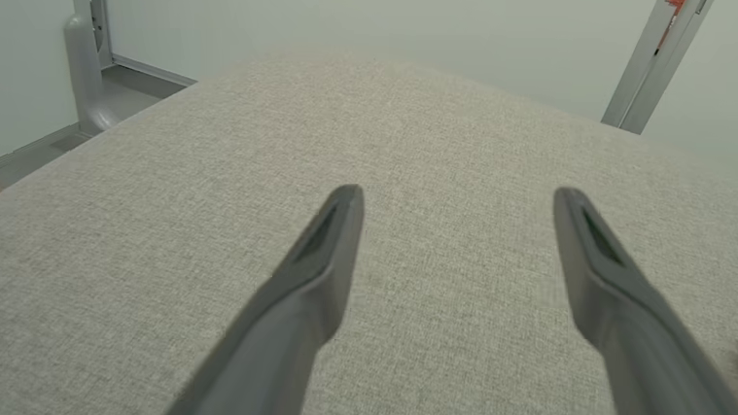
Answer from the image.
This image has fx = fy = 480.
Query: Ranking the spot at (450, 17) and the spot at (594, 390) by distance from the camera, which comes out farther?
Result: The spot at (450, 17), by depth.
Query: The spot at (216, 42) farther than the spot at (400, 147) by?
Result: About 612 mm further away.
Query: What depth would a depth sensor at the camera report for the spot at (57, 241)?
Result: Estimated at 259 mm.
Query: What's the camera's distance to the spot at (458, 93)?
Result: The camera is 460 mm from the spot at (458, 93).
Query: From the viewpoint of this shot, is the spot at (720, 79) under 500 mm away? Write 1 for yes and 0 for no.
Result: 0
Query: How much is the distance from the spot at (720, 79) to the spot at (216, 42)?
Result: Roughly 916 mm.
